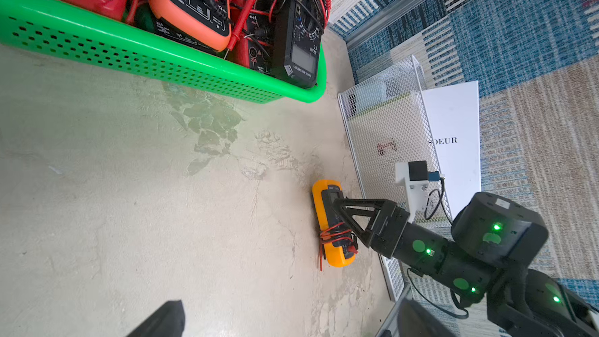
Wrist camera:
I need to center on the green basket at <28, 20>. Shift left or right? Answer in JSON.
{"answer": "left"}
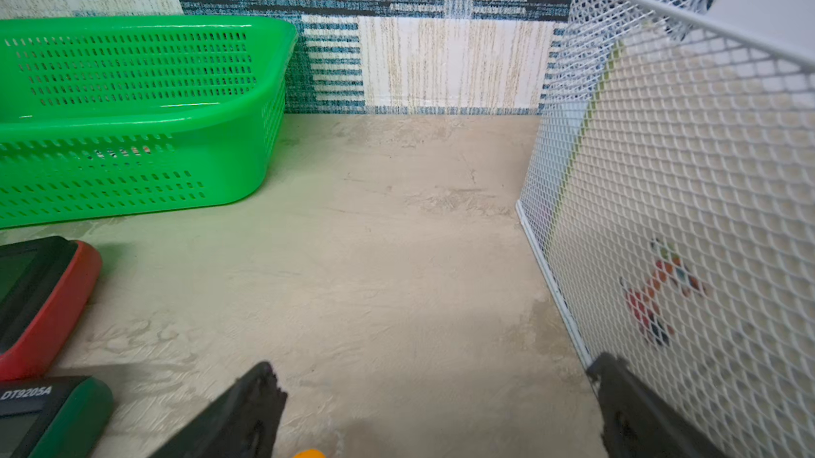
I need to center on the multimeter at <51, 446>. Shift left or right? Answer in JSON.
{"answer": "left"}
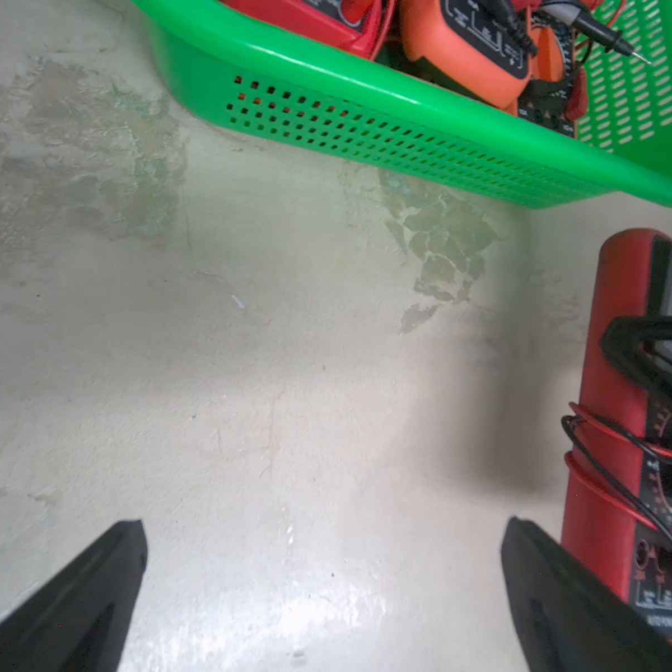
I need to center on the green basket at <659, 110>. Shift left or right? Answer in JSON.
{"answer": "right"}
